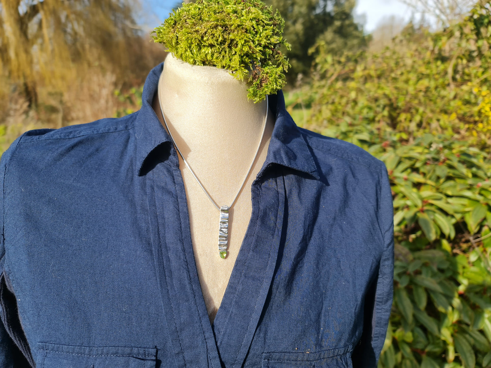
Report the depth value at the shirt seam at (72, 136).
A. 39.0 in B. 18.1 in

B.

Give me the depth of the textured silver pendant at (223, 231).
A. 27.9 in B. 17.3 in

B.

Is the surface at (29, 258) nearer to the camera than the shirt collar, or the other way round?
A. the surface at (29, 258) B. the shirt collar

A.

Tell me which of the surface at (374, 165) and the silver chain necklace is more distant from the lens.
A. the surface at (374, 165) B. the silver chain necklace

A.

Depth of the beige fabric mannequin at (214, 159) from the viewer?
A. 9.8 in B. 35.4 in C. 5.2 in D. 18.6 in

D.

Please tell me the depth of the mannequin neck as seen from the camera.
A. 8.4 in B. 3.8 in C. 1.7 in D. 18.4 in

D.

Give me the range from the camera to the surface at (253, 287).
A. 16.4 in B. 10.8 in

A.

